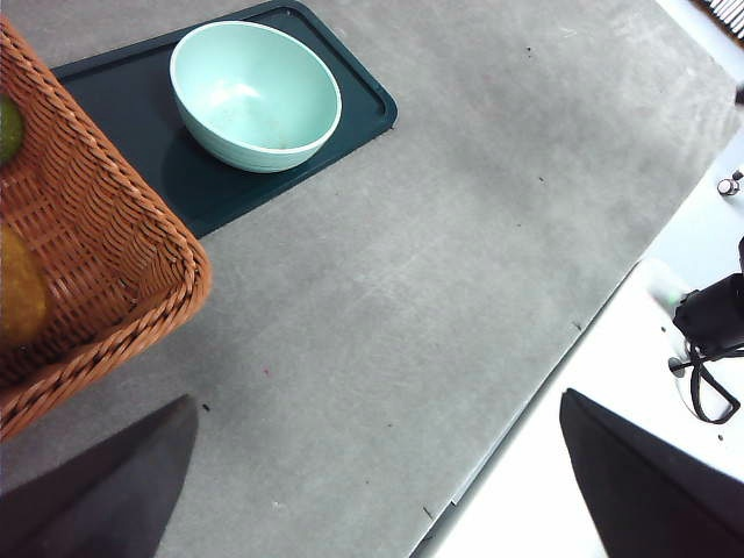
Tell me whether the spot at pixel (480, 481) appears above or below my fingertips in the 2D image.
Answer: below
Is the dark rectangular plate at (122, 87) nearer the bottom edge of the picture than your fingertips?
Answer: no
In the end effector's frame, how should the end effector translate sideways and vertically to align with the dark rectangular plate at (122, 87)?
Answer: 0.197 m left, 0.067 m up
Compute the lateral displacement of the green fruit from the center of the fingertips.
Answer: 0.217 m left
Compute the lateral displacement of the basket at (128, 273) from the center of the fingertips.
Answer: 0.156 m left
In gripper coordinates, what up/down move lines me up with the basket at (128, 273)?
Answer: 0.040 m down
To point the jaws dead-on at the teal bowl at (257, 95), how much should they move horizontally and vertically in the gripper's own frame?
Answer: 0.102 m left, 0.060 m up
